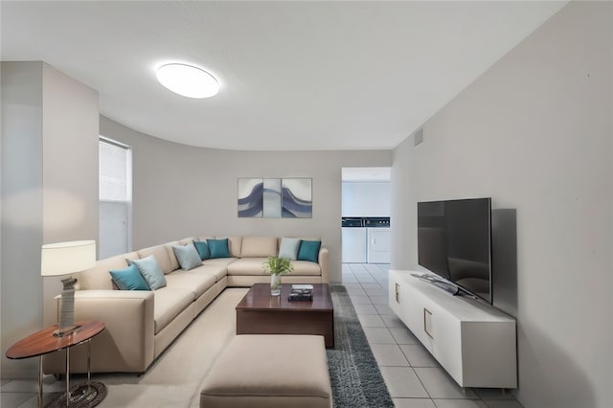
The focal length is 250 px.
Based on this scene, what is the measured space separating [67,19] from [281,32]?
1.29 m

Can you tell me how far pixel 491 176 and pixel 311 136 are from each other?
2.48 meters

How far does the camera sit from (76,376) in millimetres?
2002

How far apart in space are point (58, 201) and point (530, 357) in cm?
374

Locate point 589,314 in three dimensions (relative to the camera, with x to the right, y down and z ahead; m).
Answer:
(1.46, 0.57, 1.29)

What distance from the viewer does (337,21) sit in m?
1.50

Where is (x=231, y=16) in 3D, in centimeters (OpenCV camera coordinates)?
(-44, -111, 148)

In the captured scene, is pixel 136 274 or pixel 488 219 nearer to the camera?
pixel 488 219

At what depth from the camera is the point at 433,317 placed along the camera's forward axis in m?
2.06

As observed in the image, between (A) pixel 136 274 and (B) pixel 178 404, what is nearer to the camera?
(B) pixel 178 404

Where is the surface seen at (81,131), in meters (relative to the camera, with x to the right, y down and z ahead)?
(-2.09, -0.67, 2.33)

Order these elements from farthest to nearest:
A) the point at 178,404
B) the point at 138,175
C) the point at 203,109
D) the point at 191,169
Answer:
the point at 191,169 > the point at 138,175 > the point at 203,109 > the point at 178,404

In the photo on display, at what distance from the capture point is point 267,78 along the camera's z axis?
7.03 ft

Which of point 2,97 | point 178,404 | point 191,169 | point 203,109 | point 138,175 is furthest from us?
point 191,169

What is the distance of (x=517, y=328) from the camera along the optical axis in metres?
1.74

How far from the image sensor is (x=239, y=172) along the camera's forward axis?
16.2ft

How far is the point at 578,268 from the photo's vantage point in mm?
1348

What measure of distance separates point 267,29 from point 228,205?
3768mm

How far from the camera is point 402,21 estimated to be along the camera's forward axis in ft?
4.87

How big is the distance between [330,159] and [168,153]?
9.90ft

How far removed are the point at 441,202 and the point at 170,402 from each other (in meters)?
2.71

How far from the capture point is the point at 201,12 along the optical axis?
1.46m
